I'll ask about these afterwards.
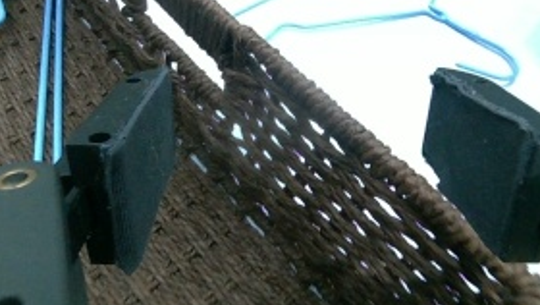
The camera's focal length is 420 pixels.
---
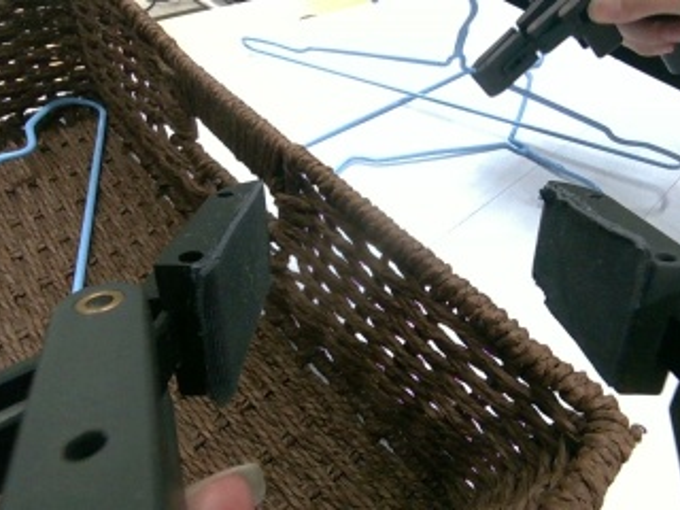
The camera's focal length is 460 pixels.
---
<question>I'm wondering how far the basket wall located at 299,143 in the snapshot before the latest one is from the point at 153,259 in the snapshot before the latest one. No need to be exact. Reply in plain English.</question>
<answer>Estimated: 11 cm.</answer>
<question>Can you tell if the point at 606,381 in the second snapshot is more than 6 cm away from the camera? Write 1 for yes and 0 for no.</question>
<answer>1</answer>
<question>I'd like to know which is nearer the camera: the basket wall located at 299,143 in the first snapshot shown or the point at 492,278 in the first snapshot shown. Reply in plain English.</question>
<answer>That would be the point at 492,278 in the first snapshot shown.</answer>
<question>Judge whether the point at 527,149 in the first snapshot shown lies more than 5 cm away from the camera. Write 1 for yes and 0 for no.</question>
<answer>1</answer>
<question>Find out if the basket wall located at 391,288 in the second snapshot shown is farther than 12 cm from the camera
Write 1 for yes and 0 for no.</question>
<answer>1</answer>
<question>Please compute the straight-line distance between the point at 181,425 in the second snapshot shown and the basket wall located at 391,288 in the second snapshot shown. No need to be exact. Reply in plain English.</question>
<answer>Just about 12 cm.</answer>
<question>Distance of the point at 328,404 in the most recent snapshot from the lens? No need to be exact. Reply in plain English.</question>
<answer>23 cm.</answer>
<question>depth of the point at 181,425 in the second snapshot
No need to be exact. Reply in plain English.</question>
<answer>It's about 22 cm away.</answer>
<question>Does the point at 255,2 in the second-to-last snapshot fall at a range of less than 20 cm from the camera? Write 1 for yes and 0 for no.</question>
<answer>0</answer>
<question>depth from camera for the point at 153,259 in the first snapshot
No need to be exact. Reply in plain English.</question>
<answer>23 cm from the camera.</answer>
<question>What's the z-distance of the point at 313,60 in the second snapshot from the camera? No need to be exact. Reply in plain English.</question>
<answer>About 44 cm from the camera.</answer>
